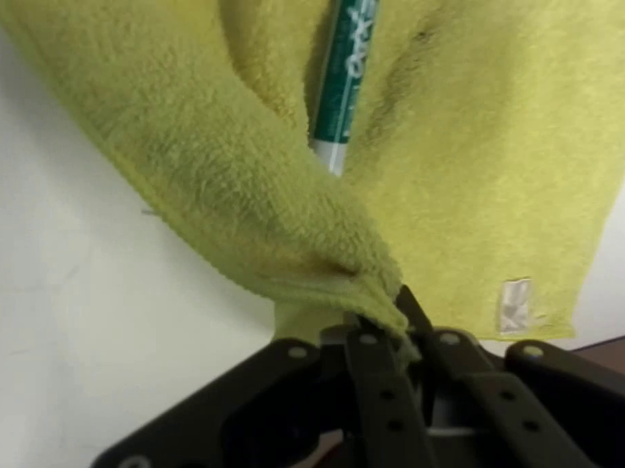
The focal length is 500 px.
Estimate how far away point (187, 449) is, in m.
0.089
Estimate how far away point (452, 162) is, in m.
0.260
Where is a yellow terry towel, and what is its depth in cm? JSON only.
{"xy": [507, 89], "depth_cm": 25.0}
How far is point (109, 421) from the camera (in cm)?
27.6
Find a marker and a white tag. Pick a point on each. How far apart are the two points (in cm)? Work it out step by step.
Marker: pixel (340, 57), depth ≈ 21.7 cm
White tag: pixel (516, 294), depth ≈ 30.8 cm
Gap across the image ≈ 16.2 cm
Depth gap = 30.8 - 21.7 = 9.1 cm
Distance = √(gap across the image² + depth gap²) = √(16.2² + 9.1²) = 18.6 cm
